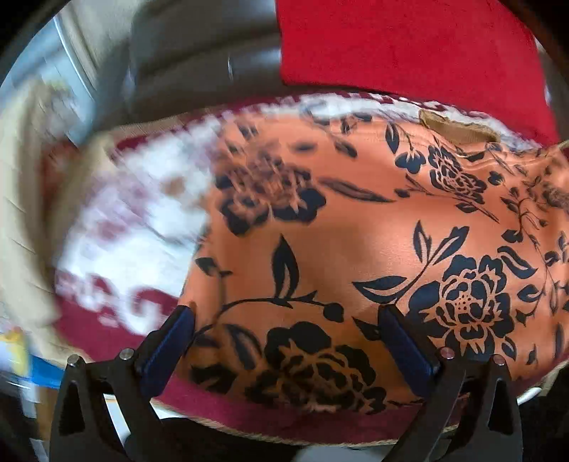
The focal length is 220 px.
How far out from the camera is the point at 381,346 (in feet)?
0.302

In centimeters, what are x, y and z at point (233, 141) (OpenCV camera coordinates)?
(-4.4, -9.0, 17.1)

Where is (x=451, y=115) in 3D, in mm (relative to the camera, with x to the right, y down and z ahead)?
(264, -205, 223)

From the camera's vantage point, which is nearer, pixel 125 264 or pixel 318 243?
pixel 318 243

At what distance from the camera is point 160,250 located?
0.178 metres

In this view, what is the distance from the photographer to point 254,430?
10.0cm

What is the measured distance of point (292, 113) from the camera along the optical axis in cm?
26.0

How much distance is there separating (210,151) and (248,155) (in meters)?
0.127

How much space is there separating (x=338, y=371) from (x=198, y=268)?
91mm

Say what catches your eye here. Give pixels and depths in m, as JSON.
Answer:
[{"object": "orange floral garment", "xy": [356, 231], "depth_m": 0.108}]

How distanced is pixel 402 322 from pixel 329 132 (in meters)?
0.156

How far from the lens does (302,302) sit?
0.100 metres

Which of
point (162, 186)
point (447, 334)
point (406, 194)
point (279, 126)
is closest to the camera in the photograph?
point (447, 334)

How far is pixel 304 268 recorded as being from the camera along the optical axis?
0.345ft

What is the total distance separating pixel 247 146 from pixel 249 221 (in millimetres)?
83

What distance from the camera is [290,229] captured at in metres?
0.113

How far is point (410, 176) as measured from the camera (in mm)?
147

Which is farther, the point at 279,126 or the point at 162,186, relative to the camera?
the point at 162,186
